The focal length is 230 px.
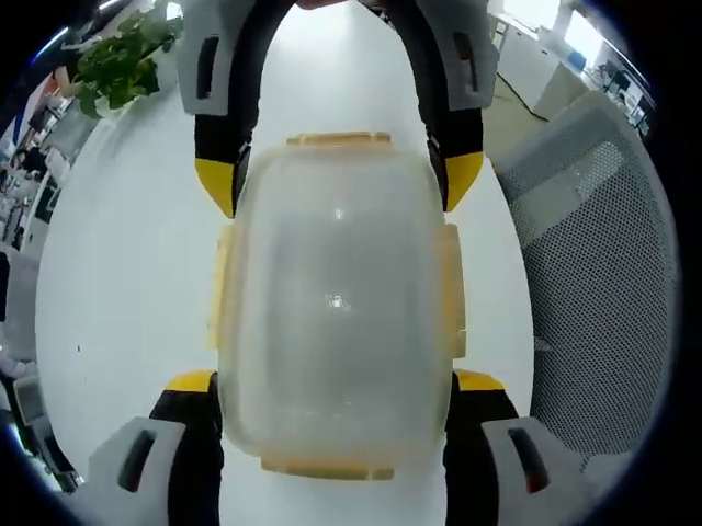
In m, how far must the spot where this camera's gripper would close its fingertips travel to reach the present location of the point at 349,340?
0.03

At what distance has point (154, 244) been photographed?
0.631ft

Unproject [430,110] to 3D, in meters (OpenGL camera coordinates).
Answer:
(0.037, 0.066, -0.078)

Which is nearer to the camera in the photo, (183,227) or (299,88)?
(183,227)

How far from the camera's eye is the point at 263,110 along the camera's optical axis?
0.23m

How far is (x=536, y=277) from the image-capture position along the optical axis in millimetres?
179

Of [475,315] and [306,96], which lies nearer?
[475,315]

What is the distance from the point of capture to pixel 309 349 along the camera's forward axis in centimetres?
15.2

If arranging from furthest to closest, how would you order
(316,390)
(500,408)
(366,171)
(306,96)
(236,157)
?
(306,96) > (366,171) > (316,390) > (236,157) > (500,408)

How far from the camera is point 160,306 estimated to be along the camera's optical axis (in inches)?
6.82

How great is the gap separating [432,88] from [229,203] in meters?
0.11

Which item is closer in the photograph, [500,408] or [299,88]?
[500,408]

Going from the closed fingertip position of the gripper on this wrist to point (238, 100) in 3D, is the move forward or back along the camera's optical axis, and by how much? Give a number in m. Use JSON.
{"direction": "back", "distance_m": 0.054}

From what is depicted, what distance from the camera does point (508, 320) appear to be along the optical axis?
0.15 meters

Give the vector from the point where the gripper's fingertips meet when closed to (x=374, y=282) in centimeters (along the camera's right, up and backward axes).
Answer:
(2.4, 3.9, -3.9)

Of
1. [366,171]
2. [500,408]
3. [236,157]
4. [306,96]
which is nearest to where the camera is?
[500,408]

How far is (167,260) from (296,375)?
0.17m

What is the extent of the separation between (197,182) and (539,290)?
383mm

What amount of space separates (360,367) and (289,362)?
0.05m

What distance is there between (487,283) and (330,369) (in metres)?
0.14

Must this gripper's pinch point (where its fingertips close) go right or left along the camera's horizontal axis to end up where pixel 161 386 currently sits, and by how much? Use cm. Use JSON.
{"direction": "left", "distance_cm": 17.8}

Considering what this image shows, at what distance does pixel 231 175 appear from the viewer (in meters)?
0.10

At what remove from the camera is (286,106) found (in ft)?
0.76

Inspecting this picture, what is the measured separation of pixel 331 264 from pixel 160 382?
20.9cm

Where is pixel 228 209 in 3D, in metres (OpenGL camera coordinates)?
(-0.066, 0.032, -0.118)

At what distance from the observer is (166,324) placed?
0.17m

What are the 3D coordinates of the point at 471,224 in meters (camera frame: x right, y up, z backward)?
(0.110, 0.036, -0.178)
